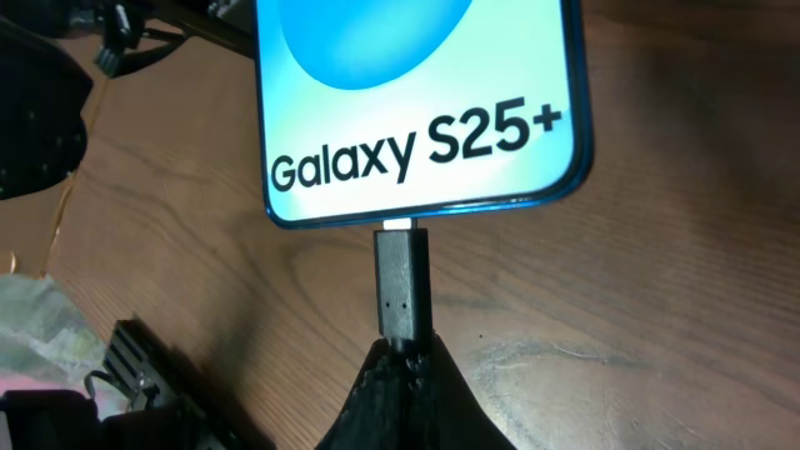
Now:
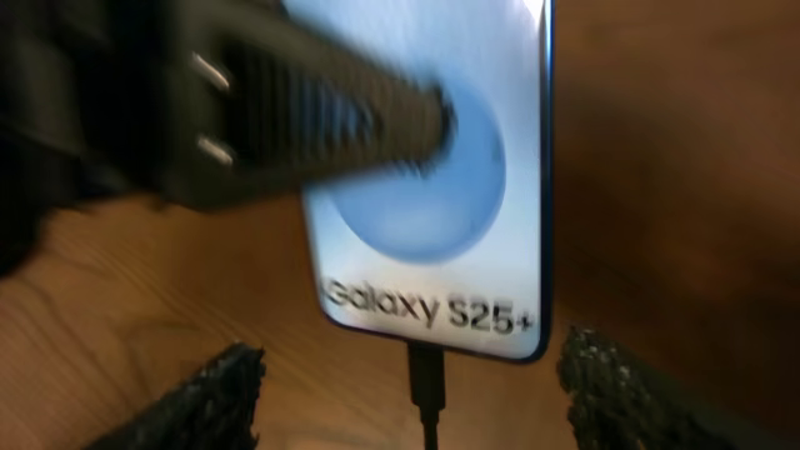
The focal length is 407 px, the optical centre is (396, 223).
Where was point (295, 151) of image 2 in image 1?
moved
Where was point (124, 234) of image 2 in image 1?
[210, 142]
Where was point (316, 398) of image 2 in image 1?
hidden
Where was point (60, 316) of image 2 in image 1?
[183, 223]
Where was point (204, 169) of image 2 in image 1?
moved
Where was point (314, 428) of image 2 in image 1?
hidden
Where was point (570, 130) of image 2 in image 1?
out of view
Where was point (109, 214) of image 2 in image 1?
[195, 126]
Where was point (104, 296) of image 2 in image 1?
[209, 200]
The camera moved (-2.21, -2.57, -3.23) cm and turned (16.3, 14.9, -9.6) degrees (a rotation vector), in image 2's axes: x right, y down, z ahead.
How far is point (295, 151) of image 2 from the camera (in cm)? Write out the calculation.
Same point in image 1: it moved, so can't triangulate
Depth by eye: about 9.3 cm
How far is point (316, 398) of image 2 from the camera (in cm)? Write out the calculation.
Same point in image 1: hidden, so can't triangulate
Depth by eye: about 30.8 cm
